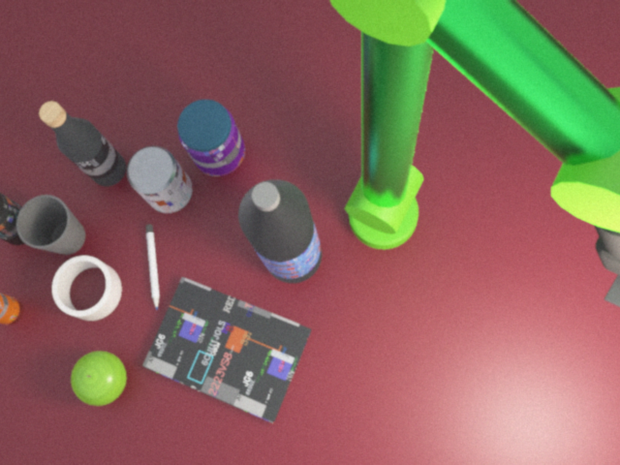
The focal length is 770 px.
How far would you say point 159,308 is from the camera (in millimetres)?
1162

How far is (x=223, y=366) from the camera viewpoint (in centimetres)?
111.9

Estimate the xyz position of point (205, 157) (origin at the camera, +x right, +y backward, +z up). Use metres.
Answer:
(-0.152, -1.117, 0.110)

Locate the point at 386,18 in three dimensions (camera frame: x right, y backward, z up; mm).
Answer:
(51, -519, 143)

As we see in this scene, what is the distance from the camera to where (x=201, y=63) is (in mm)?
1258

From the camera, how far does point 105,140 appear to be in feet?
3.705

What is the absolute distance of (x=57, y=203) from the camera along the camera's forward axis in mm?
1138

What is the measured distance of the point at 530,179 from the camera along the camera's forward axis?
1.165m

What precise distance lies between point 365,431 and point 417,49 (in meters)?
0.656

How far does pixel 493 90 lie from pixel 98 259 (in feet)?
2.624

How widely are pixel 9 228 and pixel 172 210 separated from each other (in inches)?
9.65

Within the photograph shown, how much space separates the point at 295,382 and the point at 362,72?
1.881ft

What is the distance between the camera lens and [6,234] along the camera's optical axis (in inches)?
45.12

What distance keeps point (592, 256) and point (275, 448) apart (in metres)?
0.533

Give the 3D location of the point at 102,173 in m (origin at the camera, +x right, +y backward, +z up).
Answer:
(-0.318, -1.164, 0.090)

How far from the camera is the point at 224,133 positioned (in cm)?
109.5

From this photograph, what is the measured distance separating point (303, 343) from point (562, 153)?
0.615 m

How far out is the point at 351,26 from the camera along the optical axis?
125.2 cm
